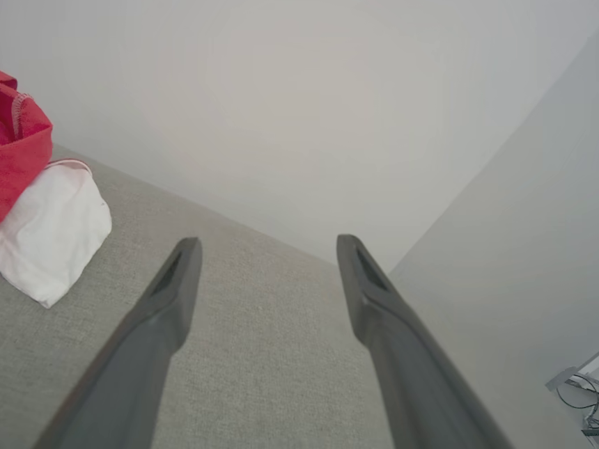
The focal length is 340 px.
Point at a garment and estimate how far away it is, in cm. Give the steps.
Pixel: (41, 246)
Edge pixels: (9, 281), (95, 185)
Size in the image = √((95 − 9)² + (281 − 185)²) = 129 px
True size ≈ 9.4 cm
Depth = focal length × true size / size in the image = 340 × 9.4 / 129 = 24.8 cm
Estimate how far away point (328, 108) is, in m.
0.622
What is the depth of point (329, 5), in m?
0.543
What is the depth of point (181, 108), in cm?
60.1
